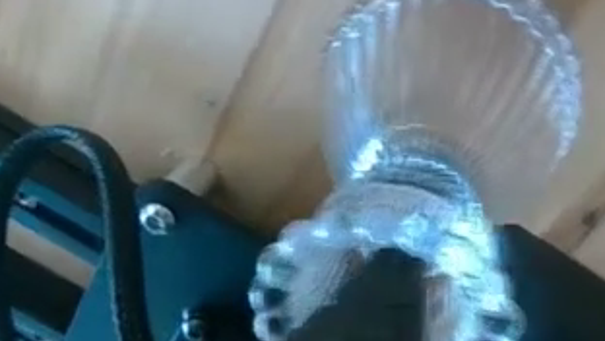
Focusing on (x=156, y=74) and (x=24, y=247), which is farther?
(x=24, y=247)

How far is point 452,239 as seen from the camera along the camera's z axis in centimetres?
9.1

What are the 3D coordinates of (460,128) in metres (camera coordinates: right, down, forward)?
(0.032, -0.008, 0.123)

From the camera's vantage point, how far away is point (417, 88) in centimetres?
12.8

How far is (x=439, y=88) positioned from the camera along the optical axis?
0.417 ft

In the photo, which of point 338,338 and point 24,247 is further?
point 24,247

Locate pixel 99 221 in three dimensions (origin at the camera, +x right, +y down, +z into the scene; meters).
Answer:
(-0.063, 0.016, 0.213)

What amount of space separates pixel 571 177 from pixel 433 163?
8.3 centimetres

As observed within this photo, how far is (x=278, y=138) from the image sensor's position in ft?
0.648

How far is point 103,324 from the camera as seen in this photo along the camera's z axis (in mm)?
215

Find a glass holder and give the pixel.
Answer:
[443, 148]

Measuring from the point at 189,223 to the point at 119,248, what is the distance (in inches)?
0.83

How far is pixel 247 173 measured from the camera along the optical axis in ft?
0.679

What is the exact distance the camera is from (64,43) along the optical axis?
0.203 m

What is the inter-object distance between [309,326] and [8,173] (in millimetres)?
156

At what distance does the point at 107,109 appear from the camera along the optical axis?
0.211 m

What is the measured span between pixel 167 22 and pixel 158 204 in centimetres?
5.3
